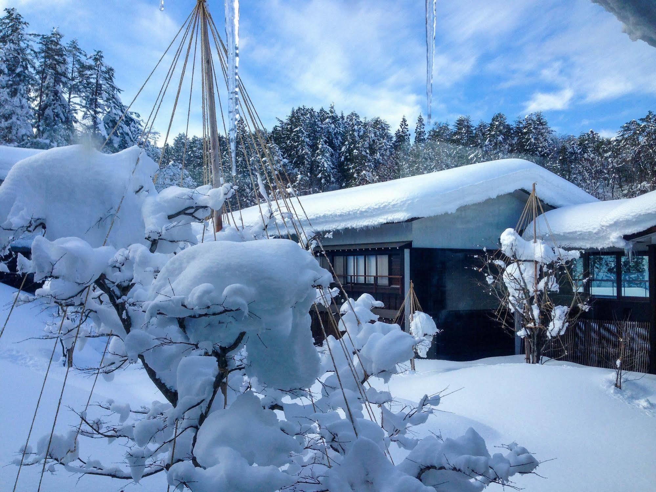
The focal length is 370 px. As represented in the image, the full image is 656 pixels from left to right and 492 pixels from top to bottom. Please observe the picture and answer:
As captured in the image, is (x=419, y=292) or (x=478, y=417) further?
(x=419, y=292)

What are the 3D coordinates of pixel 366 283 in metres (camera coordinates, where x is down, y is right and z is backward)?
(0.73, 0.76, -7.32)

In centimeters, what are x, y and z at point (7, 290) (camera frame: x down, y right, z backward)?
(71, -507, -586)

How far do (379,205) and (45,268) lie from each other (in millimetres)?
5459

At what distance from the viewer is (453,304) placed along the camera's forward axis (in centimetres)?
692

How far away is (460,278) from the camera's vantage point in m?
7.10

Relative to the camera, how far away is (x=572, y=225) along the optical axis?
243 inches

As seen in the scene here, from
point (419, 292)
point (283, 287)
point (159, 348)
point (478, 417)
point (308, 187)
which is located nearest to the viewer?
point (283, 287)

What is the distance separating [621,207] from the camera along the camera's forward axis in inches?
210

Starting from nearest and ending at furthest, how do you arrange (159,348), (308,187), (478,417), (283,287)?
(283,287), (159,348), (478,417), (308,187)

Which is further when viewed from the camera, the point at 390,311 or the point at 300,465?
the point at 390,311

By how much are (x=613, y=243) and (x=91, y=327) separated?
650cm

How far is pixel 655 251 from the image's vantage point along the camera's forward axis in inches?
212

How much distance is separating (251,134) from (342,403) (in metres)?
1.04

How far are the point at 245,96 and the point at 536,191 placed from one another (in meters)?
7.05

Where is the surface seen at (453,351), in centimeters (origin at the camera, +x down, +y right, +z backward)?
(194, 232, -685)

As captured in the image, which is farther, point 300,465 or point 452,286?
point 452,286

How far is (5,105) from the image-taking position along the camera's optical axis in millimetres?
6641

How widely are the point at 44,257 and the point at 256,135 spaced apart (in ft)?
2.75

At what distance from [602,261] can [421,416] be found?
7.14 m

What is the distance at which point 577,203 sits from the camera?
287 inches

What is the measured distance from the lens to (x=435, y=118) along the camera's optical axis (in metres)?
1.92

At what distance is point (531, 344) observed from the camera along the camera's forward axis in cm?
569
